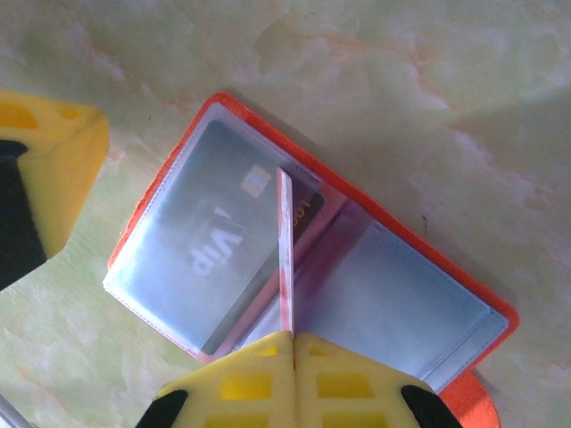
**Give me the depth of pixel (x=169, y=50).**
145 mm

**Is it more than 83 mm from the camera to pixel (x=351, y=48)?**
Yes

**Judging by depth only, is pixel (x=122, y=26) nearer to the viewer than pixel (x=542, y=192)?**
No

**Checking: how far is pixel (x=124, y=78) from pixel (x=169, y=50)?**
25 mm

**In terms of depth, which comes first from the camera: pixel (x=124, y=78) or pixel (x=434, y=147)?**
Pixel (x=434, y=147)

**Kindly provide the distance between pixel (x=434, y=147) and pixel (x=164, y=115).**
111 mm

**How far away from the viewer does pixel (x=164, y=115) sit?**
150 mm

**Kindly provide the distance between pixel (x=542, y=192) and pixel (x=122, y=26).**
180 mm

